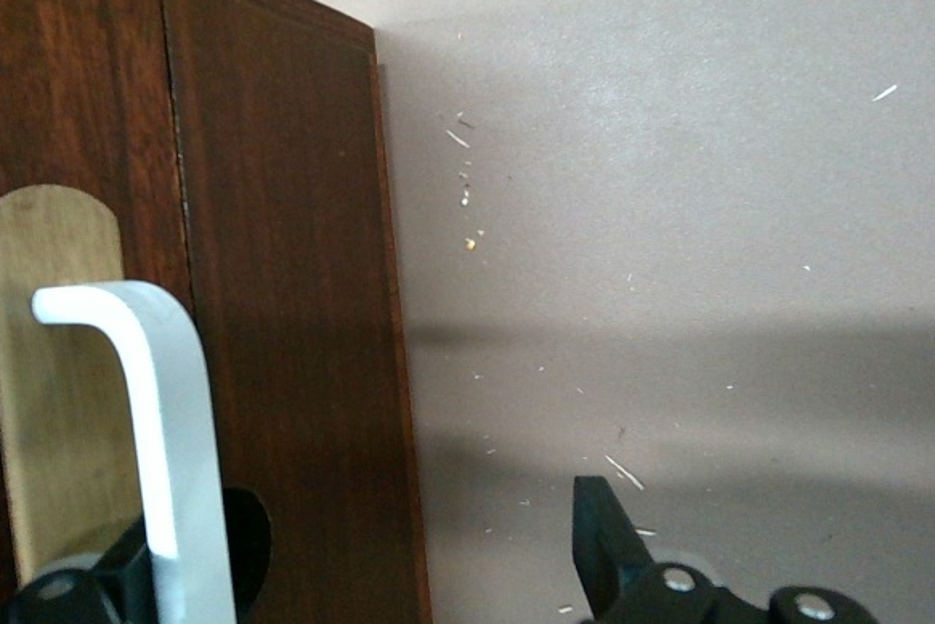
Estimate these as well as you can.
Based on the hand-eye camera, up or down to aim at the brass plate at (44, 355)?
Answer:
up
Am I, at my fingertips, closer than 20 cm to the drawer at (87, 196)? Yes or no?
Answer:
yes
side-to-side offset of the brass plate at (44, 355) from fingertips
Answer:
left 6.7 cm
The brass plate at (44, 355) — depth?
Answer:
approximately 12.5 cm
